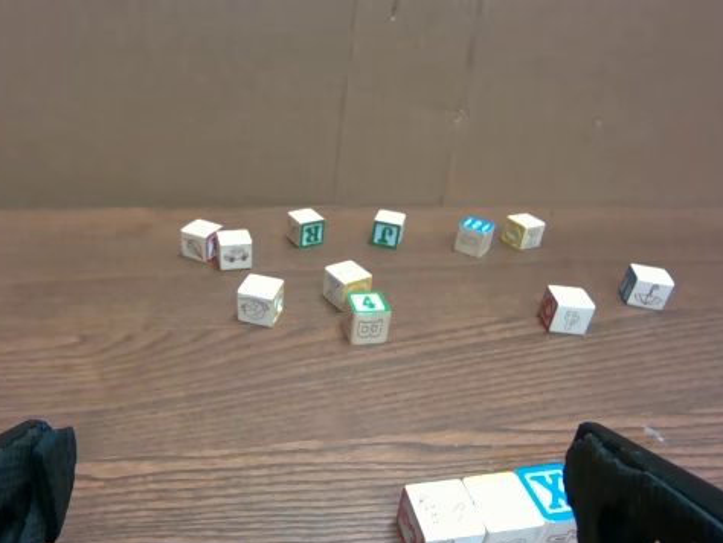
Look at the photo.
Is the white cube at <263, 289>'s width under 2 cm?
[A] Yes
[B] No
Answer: [B]
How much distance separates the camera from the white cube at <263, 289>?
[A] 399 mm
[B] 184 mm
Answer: [A]
